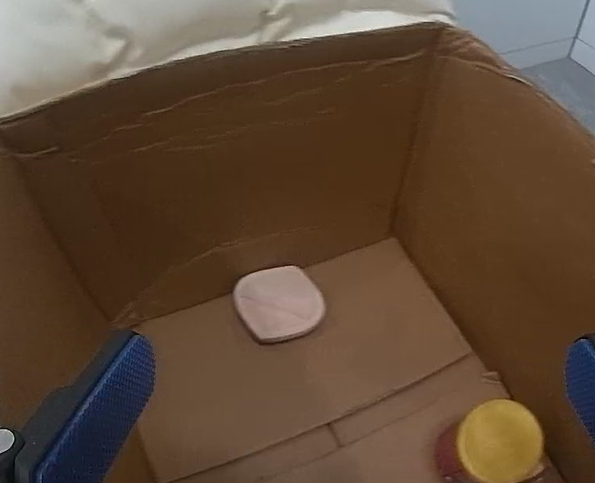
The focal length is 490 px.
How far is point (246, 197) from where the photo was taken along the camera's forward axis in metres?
0.335

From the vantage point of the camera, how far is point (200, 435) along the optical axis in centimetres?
32.9

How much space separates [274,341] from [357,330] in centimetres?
6.6

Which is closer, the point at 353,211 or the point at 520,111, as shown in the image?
the point at 520,111

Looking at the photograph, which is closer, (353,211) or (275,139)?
(275,139)

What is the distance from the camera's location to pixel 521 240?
27.8cm

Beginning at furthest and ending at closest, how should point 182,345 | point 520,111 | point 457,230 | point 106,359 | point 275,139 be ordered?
point 182,345 → point 457,230 → point 275,139 → point 520,111 → point 106,359

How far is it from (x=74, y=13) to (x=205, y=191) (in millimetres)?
185

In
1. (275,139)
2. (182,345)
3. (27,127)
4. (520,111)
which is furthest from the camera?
(182,345)

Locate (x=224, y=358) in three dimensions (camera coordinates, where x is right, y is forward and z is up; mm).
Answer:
(-57, 367, -90)

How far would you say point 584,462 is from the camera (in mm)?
275

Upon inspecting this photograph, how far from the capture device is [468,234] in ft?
1.079

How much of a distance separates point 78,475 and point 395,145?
0.315 meters

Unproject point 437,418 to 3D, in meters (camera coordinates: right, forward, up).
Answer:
(0.099, 0.334, -0.132)

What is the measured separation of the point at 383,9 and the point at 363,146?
0.552 ft

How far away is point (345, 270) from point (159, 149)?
0.200m

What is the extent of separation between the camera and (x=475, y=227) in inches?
12.55

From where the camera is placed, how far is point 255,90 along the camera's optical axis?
0.269 m

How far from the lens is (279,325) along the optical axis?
14.41 inches

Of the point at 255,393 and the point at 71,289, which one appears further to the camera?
the point at 255,393

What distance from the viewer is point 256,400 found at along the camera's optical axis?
0.348 metres

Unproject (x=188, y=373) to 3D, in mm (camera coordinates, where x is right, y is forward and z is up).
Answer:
(-83, 359, -101)

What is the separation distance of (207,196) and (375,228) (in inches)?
6.32
